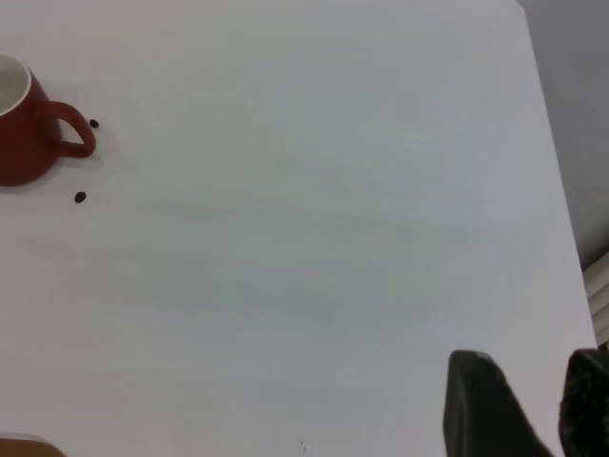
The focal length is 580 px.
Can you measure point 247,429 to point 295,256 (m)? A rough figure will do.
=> approximately 0.15 m
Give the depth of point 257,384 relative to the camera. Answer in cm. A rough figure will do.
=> approximately 46 cm
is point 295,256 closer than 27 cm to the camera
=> no
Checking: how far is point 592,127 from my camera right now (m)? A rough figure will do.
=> approximately 0.81 m
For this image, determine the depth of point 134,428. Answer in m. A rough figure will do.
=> approximately 0.44 m
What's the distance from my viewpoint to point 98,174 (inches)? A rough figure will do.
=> approximately 21 in
